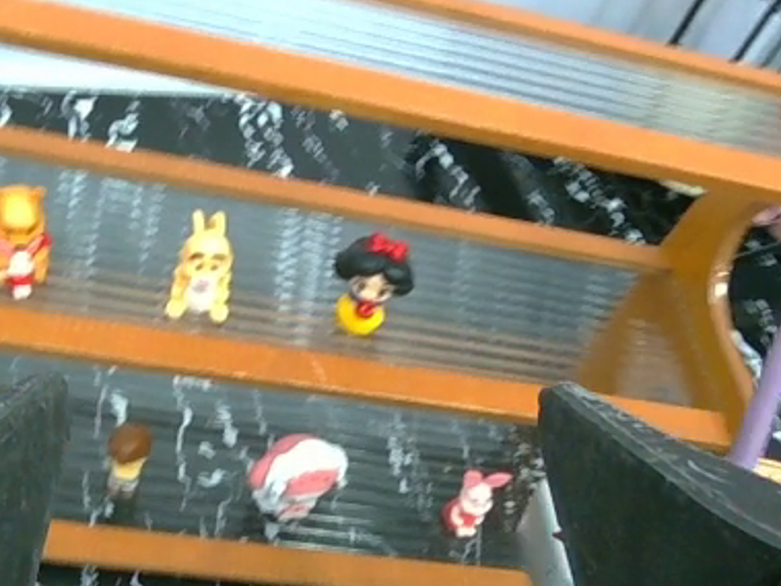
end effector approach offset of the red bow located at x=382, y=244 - 7.2 inches
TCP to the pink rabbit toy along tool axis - 5.3 inches
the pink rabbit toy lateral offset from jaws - Right: 3.6 inches
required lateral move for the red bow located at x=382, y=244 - Right
